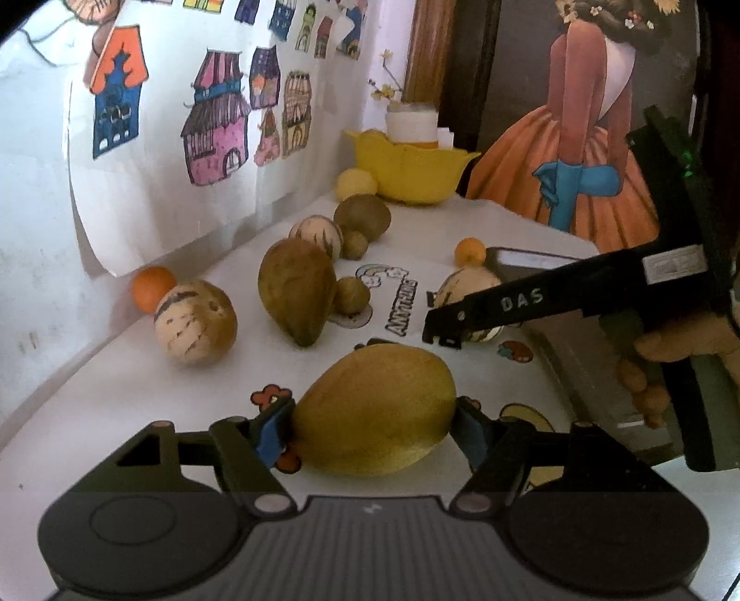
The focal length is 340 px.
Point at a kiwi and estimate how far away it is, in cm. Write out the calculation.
Location: (363, 213)
Opposite edges: (343, 202), (388, 227)
Apparent span = sqrt((388 - 343)^2 + (227 - 202)^2) = 51 px
Real span: about 5.7 cm
Distance = focal length * real span / apparent span = 340 * 5.7 / 51 = 38.0 cm
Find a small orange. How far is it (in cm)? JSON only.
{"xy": [152, 282], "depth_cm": 19.7}
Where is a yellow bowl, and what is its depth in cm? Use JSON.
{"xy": [410, 174], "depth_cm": 47.4}
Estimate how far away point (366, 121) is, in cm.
57.3
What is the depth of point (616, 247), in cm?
79.5
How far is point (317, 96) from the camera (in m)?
0.374
